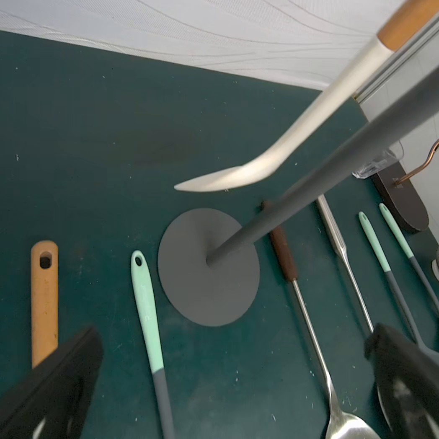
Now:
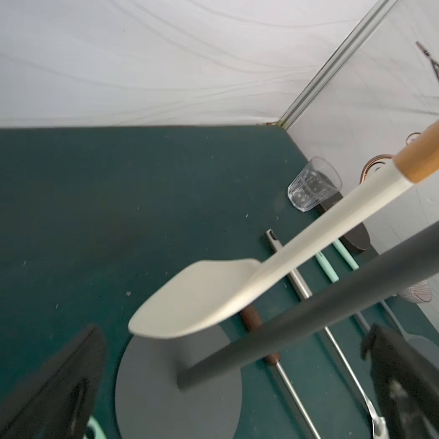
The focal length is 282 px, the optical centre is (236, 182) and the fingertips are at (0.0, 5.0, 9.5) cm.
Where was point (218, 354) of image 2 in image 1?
[235, 235]
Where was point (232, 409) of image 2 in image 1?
[246, 294]
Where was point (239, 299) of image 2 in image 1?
[253, 164]
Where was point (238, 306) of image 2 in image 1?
[252, 171]
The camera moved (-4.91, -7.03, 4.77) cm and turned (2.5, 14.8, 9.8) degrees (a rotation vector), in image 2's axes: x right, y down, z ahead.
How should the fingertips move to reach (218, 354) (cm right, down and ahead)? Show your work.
Same point in image 1: (235, 235)
Lens distortion: small
Without the rotation = (235, 235) rotated by (-2.5, -14.8, -9.8) degrees = (171, 255)
Parallax in y = 255 - 354 = -99 px
Pixels from centre = 255 - 182 = 73 px
Depth = (focal length * move down - pixels from centre * move ahead) / parallax = (282 * (-7.03) - 73 * 4.77) / (-99) = (-1982.46 - 348.21) / (-99) = -2330.67 / (-99) = 23.5 cm
Right of the camera: about -1.5 cm
Down from the camera: about 13.4 cm
From the fingertips = (right, down, depth) - fingertips = (-1.5, 13.4, 23.5) - (0.0, 5.0, 9.5) = (-1.5, 8.4, 14.0) cm
Between the fingers? no
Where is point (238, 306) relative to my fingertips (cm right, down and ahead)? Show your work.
Same point in image 1: (252, 171)
Lens distortion: small, but non-square pixels can throw off triangulation
Estimated depth: about 18.5 cm
Right of the camera: about 0.1 cm
Down from the camera: about 7.6 cm
From the fingertips = (right, down, depth) - fingertips = (0.1, 7.6, 18.5) - (0.0, 5.0, 9.5) = (0.1, 2.6, 9.0) cm
Between the fingers? no
